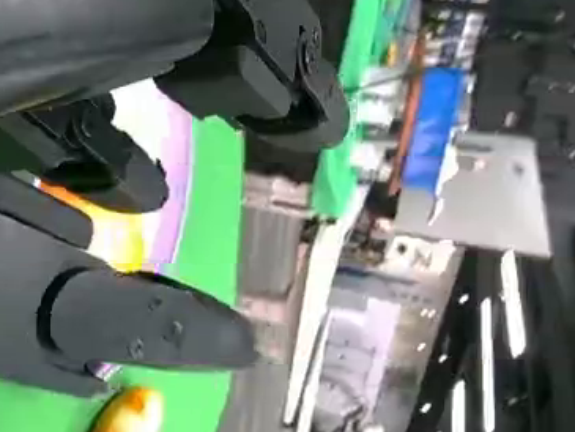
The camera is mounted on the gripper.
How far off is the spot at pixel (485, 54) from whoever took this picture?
246.5 cm

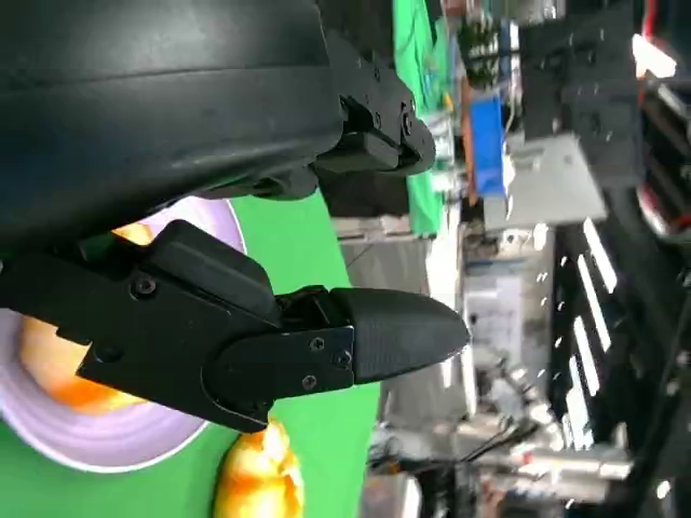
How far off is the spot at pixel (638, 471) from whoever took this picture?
341.6 cm

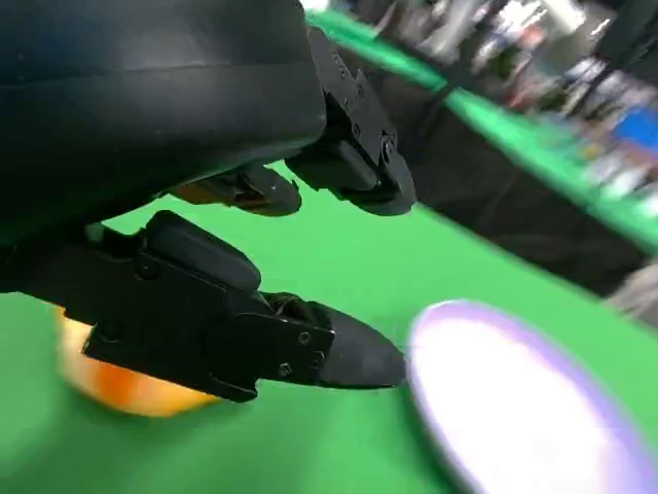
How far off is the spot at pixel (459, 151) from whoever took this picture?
94.2 cm

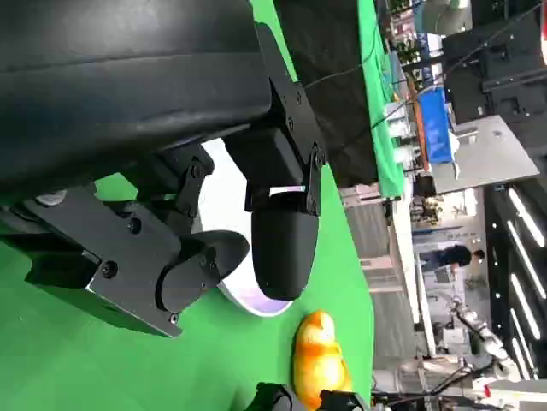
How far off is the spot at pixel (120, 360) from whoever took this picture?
17.5 cm

